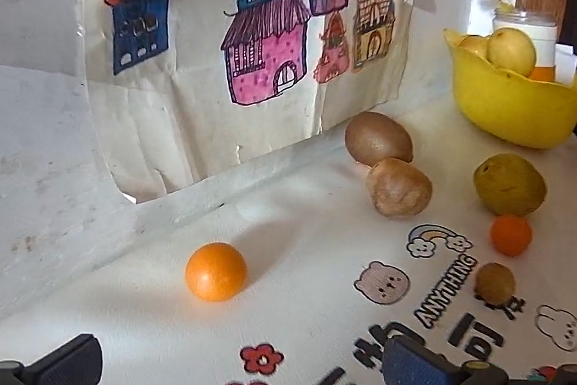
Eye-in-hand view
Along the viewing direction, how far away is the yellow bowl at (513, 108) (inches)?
16.1 in
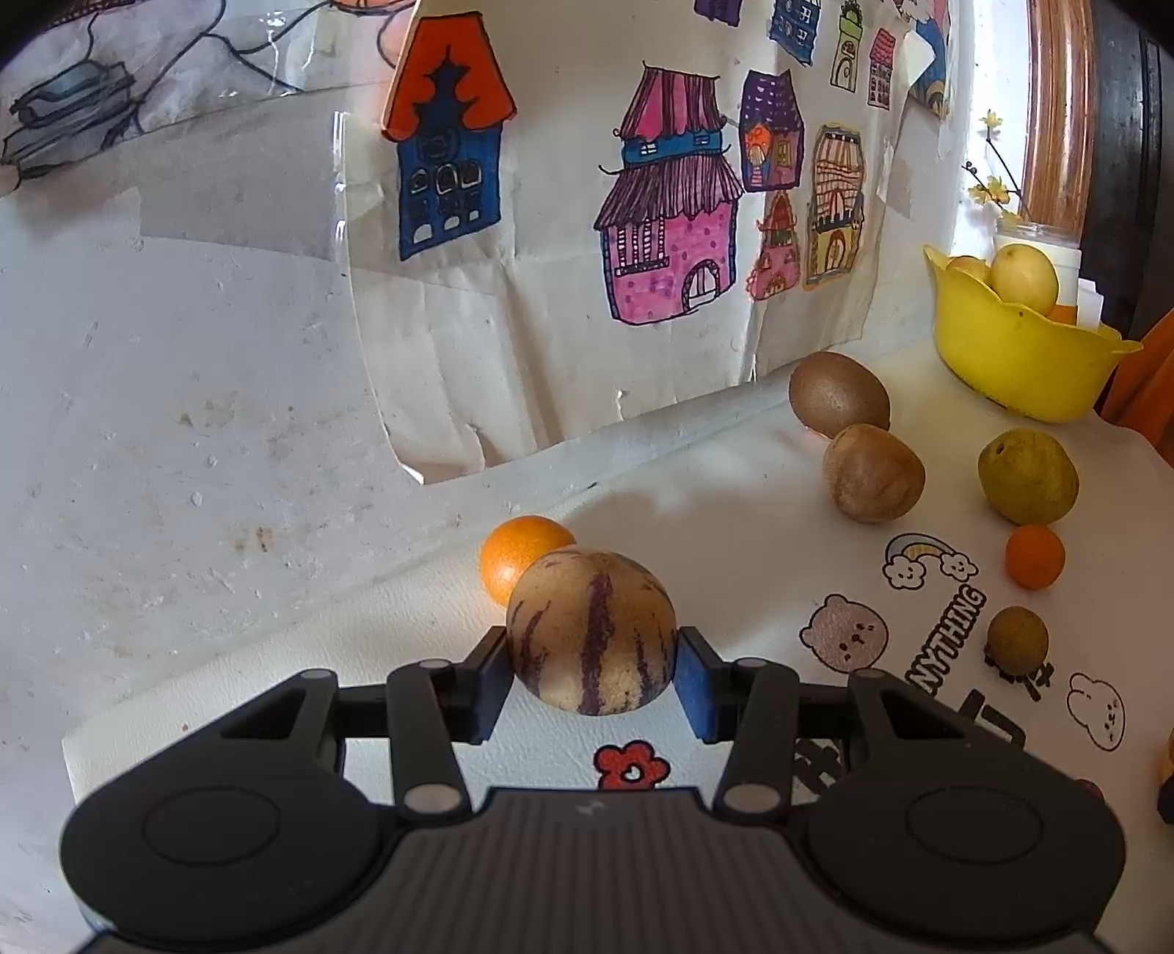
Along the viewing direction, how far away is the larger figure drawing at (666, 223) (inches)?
8.0 in
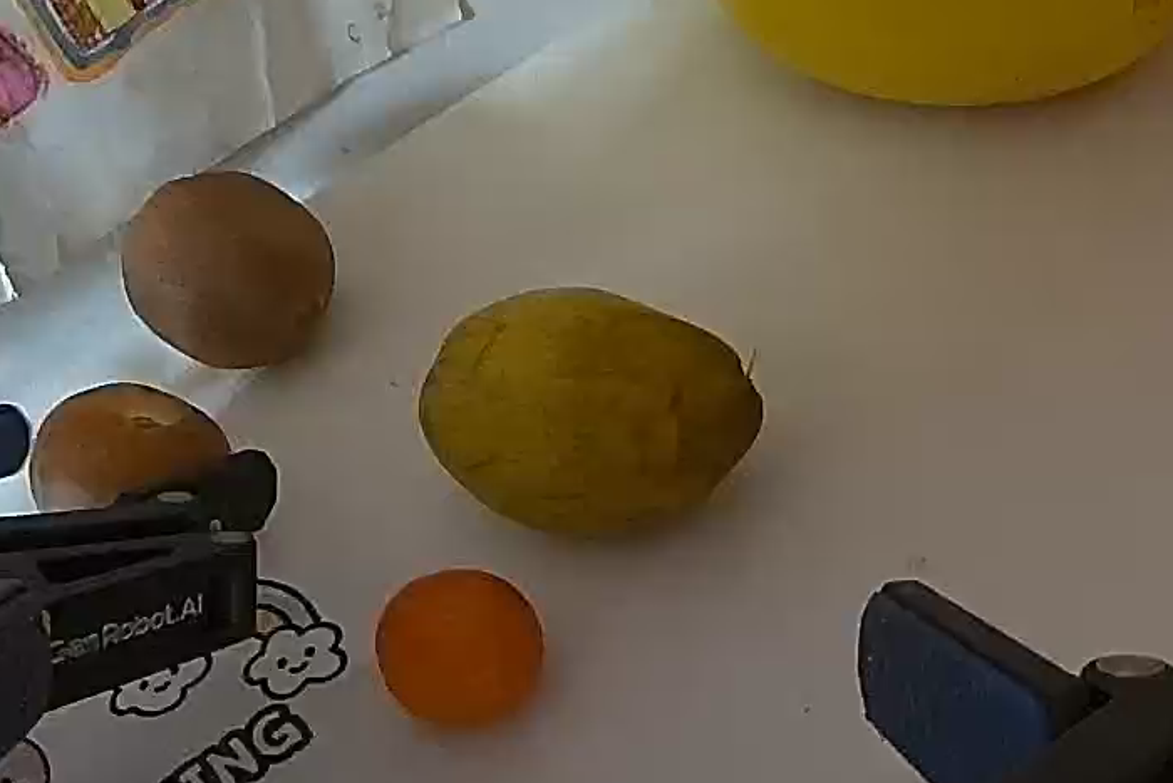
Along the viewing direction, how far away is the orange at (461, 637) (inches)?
9.6 in
